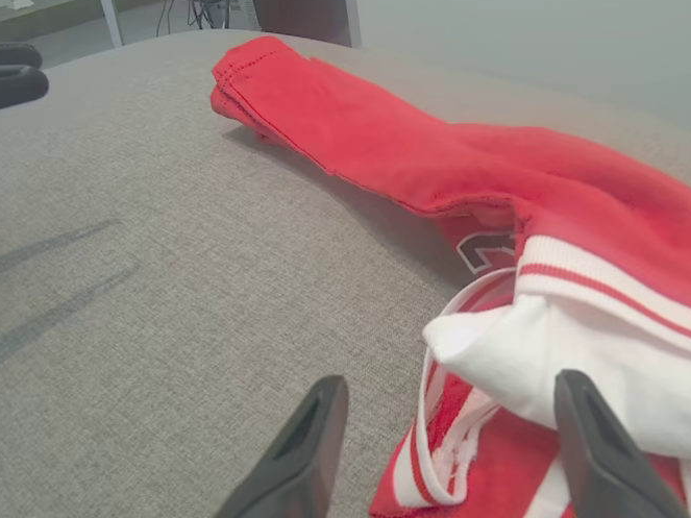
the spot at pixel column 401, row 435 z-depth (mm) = 160
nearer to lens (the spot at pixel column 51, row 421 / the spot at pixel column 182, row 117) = spot at pixel column 51, row 421
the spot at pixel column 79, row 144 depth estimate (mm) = 375
